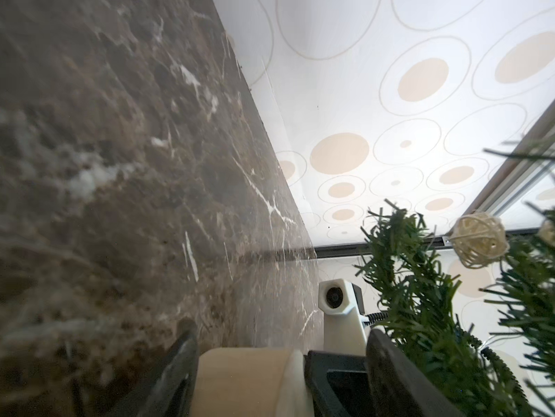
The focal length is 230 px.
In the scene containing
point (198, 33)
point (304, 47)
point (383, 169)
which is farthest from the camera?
point (383, 169)

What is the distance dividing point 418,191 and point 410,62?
0.307 metres

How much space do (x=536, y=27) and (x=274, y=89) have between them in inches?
11.34

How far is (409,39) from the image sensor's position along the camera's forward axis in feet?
0.843

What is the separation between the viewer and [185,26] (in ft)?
0.467

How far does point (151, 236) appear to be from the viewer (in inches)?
3.97

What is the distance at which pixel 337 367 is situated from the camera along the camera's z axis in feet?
0.501

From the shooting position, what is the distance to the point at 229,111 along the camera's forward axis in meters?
0.193

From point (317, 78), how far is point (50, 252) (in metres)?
0.307

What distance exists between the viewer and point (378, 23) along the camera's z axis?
0.244 meters

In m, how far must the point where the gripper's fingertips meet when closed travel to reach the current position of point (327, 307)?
0.156

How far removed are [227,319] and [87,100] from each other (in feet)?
0.437

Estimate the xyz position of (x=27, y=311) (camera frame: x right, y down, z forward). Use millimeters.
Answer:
(-63, 24, 60)

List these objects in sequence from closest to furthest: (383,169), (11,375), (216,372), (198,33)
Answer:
1. (11,375)
2. (216,372)
3. (198,33)
4. (383,169)

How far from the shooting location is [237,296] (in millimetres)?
175

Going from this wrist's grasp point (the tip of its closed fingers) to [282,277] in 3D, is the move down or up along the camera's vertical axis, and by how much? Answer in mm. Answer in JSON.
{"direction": "down", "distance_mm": 34}

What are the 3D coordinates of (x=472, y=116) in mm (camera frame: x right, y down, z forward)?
(289, -127, 340)

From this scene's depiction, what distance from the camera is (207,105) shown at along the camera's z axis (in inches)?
6.30

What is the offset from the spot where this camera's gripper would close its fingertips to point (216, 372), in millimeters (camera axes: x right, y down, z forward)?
(-28, 18, 9)

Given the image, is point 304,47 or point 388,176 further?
point 388,176

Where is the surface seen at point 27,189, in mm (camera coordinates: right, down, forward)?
(-66, -5, 62)

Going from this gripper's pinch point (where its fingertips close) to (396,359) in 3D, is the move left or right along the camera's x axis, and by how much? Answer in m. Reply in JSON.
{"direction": "right", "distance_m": 0.037}

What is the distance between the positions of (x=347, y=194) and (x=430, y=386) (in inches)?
19.01

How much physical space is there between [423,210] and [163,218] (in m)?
0.626

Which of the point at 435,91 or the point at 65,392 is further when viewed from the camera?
the point at 435,91

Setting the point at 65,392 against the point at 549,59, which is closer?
the point at 65,392

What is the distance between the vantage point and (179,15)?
138mm
